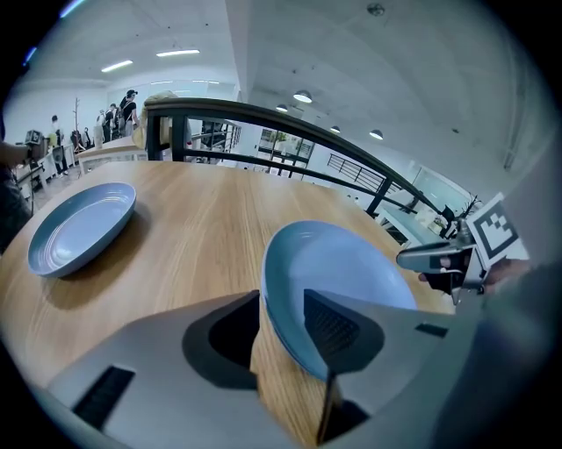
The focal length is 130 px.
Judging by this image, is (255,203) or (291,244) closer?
(291,244)

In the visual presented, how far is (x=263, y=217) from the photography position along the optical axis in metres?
0.277

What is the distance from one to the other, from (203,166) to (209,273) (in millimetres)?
449

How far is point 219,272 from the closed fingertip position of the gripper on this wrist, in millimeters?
97

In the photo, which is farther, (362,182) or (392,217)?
(362,182)

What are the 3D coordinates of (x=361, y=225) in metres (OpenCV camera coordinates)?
(0.261, 0.001, 0.391)

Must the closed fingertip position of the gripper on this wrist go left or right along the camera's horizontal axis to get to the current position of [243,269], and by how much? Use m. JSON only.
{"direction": "left", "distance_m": 0.058}

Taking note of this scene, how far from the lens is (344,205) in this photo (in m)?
0.492

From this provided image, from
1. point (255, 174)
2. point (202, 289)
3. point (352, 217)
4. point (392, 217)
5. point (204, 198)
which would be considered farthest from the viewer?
point (392, 217)

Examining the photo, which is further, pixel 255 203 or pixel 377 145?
pixel 377 145

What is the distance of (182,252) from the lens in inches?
6.15

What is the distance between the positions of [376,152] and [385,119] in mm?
1406

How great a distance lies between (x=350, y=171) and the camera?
5.683m

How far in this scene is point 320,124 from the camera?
5144mm

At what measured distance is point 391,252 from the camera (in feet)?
1.044

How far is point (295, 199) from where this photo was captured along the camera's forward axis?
39.7cm

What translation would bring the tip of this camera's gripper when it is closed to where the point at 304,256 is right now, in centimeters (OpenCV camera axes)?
(2.0, -1.6, 4.6)

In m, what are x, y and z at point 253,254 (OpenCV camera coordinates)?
(-0.041, 0.044, 0.192)

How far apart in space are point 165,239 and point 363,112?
6.549m

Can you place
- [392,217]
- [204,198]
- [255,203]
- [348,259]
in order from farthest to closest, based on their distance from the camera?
1. [392,217]
2. [255,203]
3. [204,198]
4. [348,259]

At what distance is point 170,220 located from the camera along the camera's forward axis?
19.1 cm

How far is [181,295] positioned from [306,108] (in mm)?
6781

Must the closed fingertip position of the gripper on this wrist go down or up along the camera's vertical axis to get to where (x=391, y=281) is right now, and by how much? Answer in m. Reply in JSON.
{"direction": "down", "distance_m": 0.026}

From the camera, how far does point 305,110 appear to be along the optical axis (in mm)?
4543

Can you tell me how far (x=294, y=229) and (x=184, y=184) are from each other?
32.3cm

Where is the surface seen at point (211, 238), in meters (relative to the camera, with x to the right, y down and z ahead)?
(-0.108, 0.021, 0.191)

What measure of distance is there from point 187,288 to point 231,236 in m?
0.104
